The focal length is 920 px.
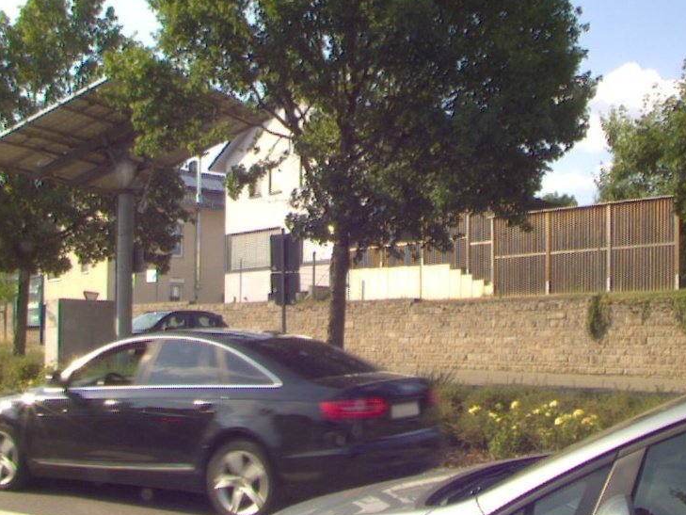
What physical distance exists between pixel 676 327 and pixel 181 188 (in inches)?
486

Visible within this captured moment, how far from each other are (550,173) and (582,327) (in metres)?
13.9

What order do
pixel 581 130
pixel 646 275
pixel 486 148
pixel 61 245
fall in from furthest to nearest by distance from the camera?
pixel 646 275 → pixel 61 245 → pixel 581 130 → pixel 486 148

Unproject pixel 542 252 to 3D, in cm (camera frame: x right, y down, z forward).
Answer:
(610, -10, 2845)

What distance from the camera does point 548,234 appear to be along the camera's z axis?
28337 mm

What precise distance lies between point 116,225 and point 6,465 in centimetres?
1160

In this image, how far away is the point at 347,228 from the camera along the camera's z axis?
39.5ft

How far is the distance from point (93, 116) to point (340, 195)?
5638 millimetres

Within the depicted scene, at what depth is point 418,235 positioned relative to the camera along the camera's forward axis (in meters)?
13.3

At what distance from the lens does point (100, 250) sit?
2187 cm

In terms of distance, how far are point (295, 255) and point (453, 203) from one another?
5.23 metres

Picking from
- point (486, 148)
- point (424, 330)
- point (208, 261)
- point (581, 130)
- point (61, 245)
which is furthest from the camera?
point (208, 261)

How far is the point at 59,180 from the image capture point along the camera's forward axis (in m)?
17.2

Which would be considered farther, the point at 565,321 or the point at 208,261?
the point at 208,261

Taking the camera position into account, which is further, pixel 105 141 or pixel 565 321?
pixel 565 321

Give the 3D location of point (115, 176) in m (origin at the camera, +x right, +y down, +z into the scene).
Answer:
(-4.40, -1.49, 17.89)

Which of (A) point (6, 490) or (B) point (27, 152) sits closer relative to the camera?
(A) point (6, 490)

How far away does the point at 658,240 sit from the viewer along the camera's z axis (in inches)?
1010

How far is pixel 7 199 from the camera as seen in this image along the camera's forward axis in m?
21.5

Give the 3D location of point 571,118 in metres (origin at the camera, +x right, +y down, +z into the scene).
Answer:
(2.59, -1.50, 10.62)

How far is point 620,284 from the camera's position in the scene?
1039 inches

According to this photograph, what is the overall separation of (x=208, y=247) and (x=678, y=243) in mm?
38180

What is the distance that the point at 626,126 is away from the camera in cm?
2340
